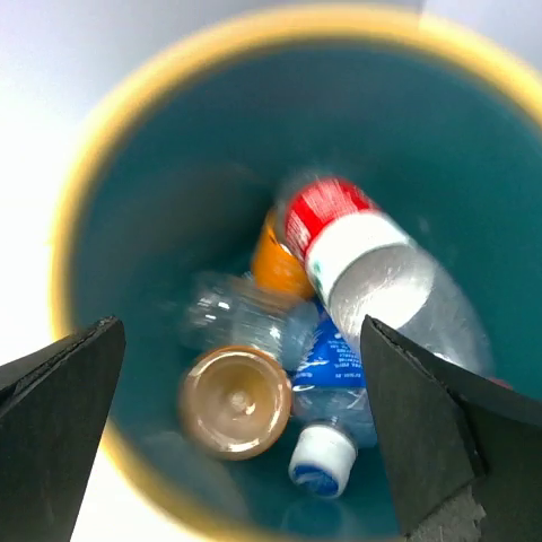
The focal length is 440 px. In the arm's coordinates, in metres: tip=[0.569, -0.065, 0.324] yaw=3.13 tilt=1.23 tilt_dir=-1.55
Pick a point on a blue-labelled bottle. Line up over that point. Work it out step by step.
Blue-labelled bottle: at (331, 403)
Where the gripper would land: (266, 373)
Gap right in the image ≈ 0.037 m
Gap up in the image ≈ -0.017 m
Image right, in the arm's axes = (cos(yaw), sin(yaw)) = (cos(3.13), sin(3.13)) = (-1.000, 0.012)
Image up, in the arm's axes = (-sin(yaw), cos(yaw)) = (-0.012, -1.000)
Move = gap right × image right + gap up × image up = 0.037 × (-1.000, 0.012) + (-0.017) × (-0.012, -1.000) = (-0.037, 0.017) m
Target = tip + move = (0.569, -0.065) + (-0.037, 0.017) = (0.532, -0.048) m
Length of the move = √((-0.037)² + 0.017²) = 0.041 m
Lined up already (within 0.02 m)? 0.041 ≥ 0.02, so no
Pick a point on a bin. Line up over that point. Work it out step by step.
Bin: at (396, 101)
Where the gripper would land: (266, 373)
Gap right in the image ≈ 0.076 m
Gap up in the image ≈ 0.143 m
Image right, in the arm's axes = (cos(yaw), sin(yaw)) = (cos(3.13), sin(3.13)) = (-1.000, 0.012)
Image up, in the arm's axes = (-sin(yaw), cos(yaw)) = (-0.012, -1.000)
Move = gap right × image right + gap up × image up = 0.076 × (-1.000, 0.012) + 0.143 × (-0.012, -1.000) = (-0.078, -0.142) m
Target = tip + move = (0.569, -0.065) + (-0.078, -0.142) = (0.491, -0.207) m
Length of the move = √((-0.078)² + (-0.142)²) = 0.162 m
Lined up already (within 0.02 m)? 0.162 ≥ 0.02, so no
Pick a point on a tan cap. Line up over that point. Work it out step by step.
Tan cap: at (235, 395)
Where the gripper would land: (266, 373)
Gap right in the image ≈ -0.019 m
Gap up in the image ≈ -0.012 m
Image right, in the arm's axes = (cos(yaw), sin(yaw)) = (cos(3.13), sin(3.13)) = (-1.000, 0.012)
Image up, in the arm's axes = (-sin(yaw), cos(yaw)) = (-0.012, -1.000)
Move = gap right × image right + gap up × image up = -0.019 × (-1.000, 0.012) + (-0.012) × (-0.012, -1.000) = (0.019, 0.012) m
Target = tip + move = (0.569, -0.065) + (0.019, 0.012) = (0.588, -0.053) m
Length of the move = √(0.019² + 0.012²) = 0.022 m
Lined up already (within 0.02 m)? 0.022 ≥ 0.02, so no
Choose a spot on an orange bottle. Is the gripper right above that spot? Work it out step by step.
Orange bottle: at (278, 271)
Where the gripper would land: (266, 373)
Gap right in the image ≈ 0.005 m
Gap up in the image ≈ 0.077 m
Image right, in the arm's axes = (cos(yaw), sin(yaw)) = (cos(3.13), sin(3.13)) = (-1.000, 0.012)
Image up, in the arm's axes = (-sin(yaw), cos(yaw)) = (-0.012, -1.000)
Move = gap right × image right + gap up × image up = 0.005 × (-1.000, 0.012) + 0.077 × (-0.012, -1.000) = (-0.006, -0.077) m
Target = tip + move = (0.569, -0.065) + (-0.006, -0.077) = (0.563, -0.142) m
Length of the move = √((-0.006)² + (-0.077)²) = 0.077 m
Lined up (within 0.02 m)? 0.077 ≥ 0.02, so no
